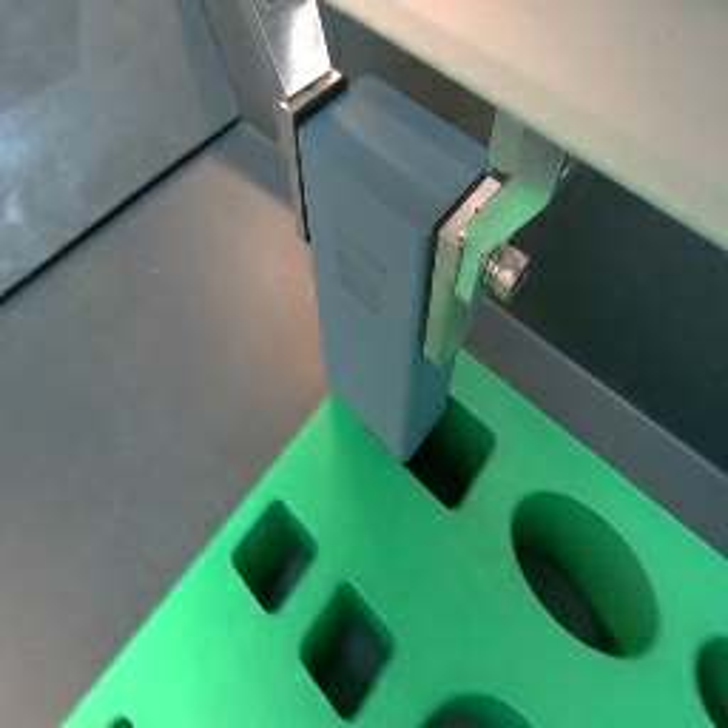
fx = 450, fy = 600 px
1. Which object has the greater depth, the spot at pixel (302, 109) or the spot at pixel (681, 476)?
The spot at pixel (681, 476).
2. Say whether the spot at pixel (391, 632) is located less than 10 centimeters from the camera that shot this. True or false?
False.
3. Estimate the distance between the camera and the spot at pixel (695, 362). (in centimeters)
Approx. 22.0 centimeters.
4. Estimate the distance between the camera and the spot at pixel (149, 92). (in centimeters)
Approx. 36.6 centimeters.
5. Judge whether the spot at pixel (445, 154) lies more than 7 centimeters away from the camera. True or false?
True.
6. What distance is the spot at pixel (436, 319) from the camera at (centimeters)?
Approx. 12.7 centimeters.
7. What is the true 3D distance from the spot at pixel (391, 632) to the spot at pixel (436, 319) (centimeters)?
Approx. 9.0 centimeters.
